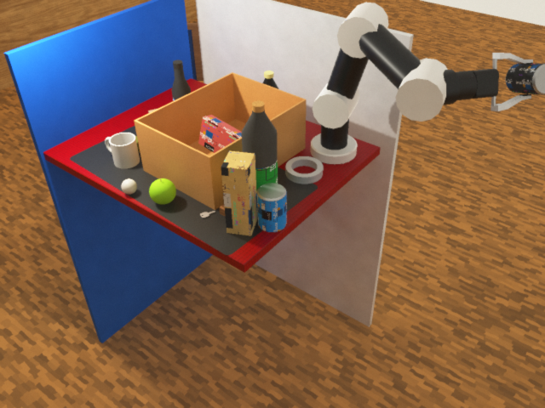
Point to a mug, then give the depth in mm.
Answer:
[124,152], 1631 mm

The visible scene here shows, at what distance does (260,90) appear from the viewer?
5.698ft

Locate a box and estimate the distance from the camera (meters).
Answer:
[239, 192], 1.335 meters

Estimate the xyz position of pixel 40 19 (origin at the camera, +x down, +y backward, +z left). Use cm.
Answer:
(-140.7, -421.0, 176.3)

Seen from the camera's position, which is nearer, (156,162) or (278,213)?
(278,213)

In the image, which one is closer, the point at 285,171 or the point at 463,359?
the point at 285,171

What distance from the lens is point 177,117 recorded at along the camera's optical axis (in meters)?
1.670

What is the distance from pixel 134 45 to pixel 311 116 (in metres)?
0.652

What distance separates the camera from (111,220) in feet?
6.884

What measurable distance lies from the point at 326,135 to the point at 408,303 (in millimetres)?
1140

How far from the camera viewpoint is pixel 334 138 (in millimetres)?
1638

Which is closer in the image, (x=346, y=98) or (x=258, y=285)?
(x=346, y=98)

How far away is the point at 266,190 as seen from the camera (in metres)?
1.383

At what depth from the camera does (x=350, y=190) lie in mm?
2034

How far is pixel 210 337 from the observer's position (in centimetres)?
234.2

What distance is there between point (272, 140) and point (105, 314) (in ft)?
4.253

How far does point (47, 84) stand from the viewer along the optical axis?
1.668 metres

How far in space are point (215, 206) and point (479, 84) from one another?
73.3 cm

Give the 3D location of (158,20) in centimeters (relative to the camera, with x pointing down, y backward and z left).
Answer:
(-63.4, -191.5, 39.3)
